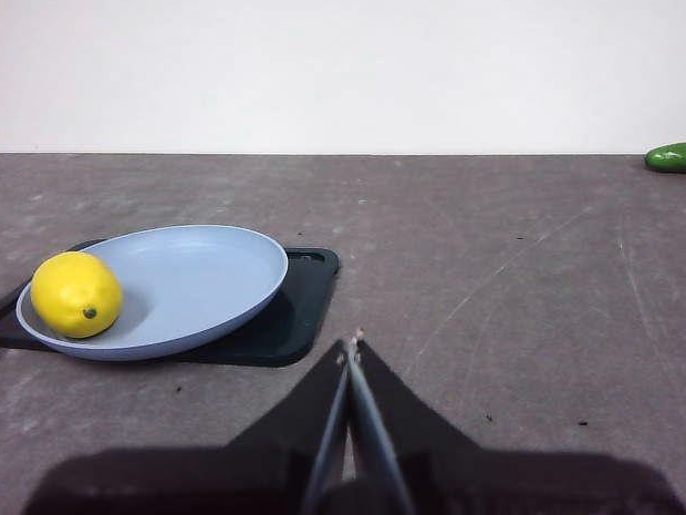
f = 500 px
So which is further, the surface at x=678, y=240 or the surface at x=139, y=366? Return JSON.
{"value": "surface at x=678, y=240"}
Can you see whether the surface at x=391, y=446 or the surface at x=606, y=275 is farther from the camera? Return JSON.
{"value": "surface at x=606, y=275"}
What is the distance between the camera and the surface at x=169, y=75, in cm? A rough figure will do. Return JSON.
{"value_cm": 78}
How far does the camera sit from the surface at x=262, y=166, in cm? A rough figure will do. Return JSON.
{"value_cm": 75}
Let me know the depth of the surface at x=677, y=62. Answer in cm. A rough figure will do. Return JSON.
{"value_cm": 68}
